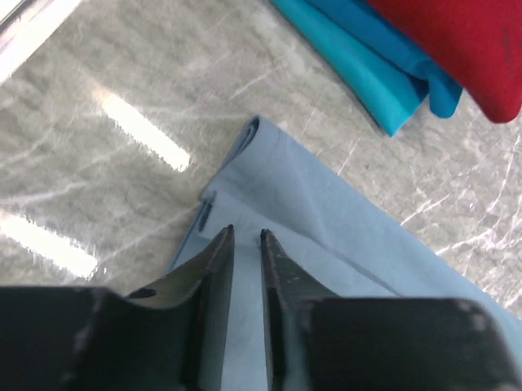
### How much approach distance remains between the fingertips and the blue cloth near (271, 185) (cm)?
~5.9 cm

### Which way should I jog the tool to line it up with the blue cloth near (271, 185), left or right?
Right

